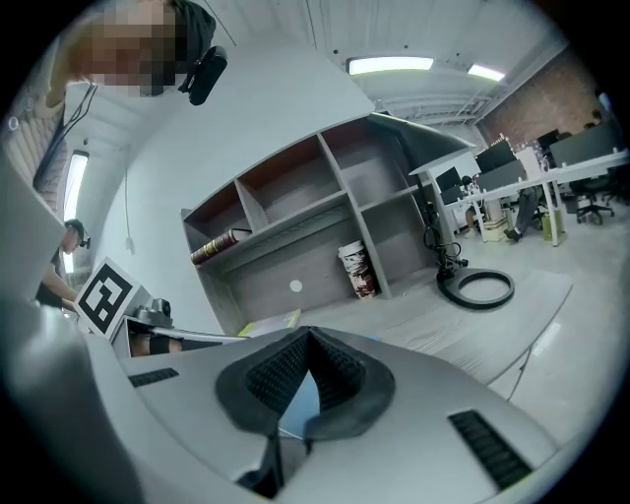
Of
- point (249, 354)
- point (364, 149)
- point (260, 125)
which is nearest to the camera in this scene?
point (249, 354)

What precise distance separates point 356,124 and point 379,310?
56.3 cm

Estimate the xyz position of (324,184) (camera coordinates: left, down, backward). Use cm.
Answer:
(-3.8, -25.0, -50.9)

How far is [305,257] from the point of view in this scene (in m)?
0.555

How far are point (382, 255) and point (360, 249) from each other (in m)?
0.126

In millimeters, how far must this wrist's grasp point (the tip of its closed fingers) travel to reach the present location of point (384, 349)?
59

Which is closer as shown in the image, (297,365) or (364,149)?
(297,365)

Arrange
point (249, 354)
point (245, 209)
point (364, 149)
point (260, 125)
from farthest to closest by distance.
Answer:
point (260, 125)
point (364, 149)
point (245, 209)
point (249, 354)

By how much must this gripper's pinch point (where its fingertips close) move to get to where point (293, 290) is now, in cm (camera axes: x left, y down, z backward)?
(7.2, 9.6, -47.0)

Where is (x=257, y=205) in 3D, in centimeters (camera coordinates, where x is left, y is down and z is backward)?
(20.8, -17.9, -51.7)

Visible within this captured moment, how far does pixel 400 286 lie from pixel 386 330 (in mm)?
206

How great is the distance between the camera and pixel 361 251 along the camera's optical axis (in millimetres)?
446

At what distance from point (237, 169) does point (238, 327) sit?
68.5 cm

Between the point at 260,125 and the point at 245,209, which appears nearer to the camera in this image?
the point at 245,209

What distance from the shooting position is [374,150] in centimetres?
47.1

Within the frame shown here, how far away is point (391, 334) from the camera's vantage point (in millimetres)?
258

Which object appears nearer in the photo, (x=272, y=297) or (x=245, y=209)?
(x=245, y=209)

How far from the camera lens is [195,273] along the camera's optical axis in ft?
1.587

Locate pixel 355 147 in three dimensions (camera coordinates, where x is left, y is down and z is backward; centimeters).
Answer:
(-15.8, -40.1, -47.9)

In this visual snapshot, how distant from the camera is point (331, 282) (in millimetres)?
549

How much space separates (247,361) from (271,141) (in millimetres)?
721

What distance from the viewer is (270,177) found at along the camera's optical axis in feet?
1.664

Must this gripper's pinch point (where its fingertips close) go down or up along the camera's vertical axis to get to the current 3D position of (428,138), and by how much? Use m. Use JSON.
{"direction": "up", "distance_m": 0.255}

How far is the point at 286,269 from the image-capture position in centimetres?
57.0

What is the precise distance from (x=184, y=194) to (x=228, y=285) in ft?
1.803

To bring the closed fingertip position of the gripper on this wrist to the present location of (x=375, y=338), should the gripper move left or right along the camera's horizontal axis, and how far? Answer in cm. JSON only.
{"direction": "right", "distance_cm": 13.4}

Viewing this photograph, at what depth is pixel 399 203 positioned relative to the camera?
48.5 cm
